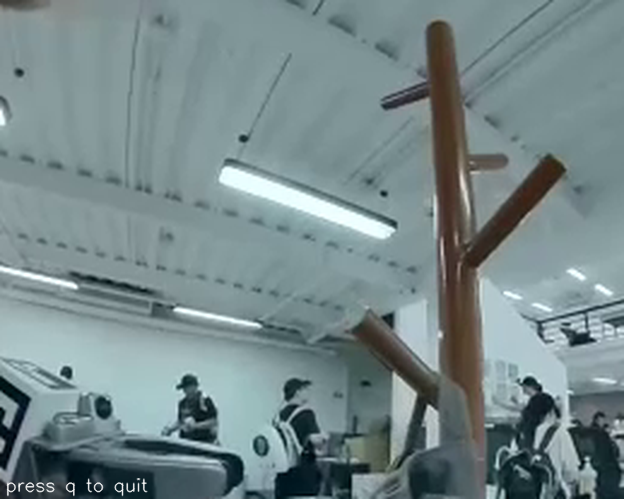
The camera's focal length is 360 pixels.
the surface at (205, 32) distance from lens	1.7 m
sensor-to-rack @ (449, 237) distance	0.3 m
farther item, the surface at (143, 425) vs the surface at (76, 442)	The surface at (143, 425)
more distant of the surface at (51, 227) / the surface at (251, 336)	The surface at (251, 336)
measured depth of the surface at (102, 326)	4.7 m
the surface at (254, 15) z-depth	1.5 m
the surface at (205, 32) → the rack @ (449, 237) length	1.9 m
